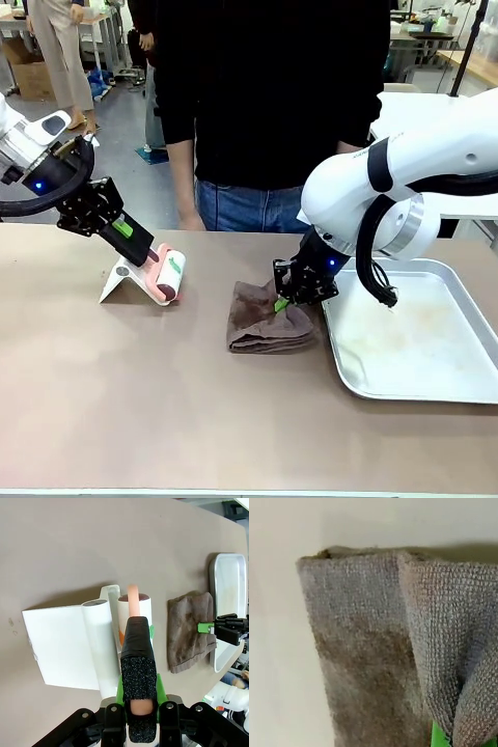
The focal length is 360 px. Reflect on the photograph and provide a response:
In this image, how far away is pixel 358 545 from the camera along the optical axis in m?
0.182

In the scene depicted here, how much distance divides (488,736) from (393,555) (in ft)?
0.275

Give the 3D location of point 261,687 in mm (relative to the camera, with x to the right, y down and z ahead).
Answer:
(-93, 51, 288)

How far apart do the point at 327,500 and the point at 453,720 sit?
0.127 m

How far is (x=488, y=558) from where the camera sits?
0.469 ft

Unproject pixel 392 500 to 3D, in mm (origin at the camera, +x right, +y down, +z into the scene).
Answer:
(7, -56, 162)

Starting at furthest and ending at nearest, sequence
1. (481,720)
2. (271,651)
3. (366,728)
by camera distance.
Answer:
(271,651) → (366,728) → (481,720)

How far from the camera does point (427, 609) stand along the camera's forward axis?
0.401ft

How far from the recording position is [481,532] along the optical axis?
141 mm

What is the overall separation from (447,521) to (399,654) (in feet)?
0.203

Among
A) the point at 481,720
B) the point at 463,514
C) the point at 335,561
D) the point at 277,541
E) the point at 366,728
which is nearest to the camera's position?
the point at 481,720

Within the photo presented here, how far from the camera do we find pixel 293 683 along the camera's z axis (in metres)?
0.256

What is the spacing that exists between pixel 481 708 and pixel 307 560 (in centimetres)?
10.9

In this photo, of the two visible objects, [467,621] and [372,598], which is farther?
[372,598]

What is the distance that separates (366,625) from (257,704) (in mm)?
182

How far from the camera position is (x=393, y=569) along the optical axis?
0.153 meters

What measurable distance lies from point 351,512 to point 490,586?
94 mm

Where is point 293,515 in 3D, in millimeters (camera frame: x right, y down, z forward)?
(-48, -61, 204)

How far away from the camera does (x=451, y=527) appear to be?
14.9 cm

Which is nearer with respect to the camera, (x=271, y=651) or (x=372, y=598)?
(x=372, y=598)

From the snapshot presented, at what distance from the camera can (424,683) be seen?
0.128 metres

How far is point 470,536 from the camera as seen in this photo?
5.70 inches
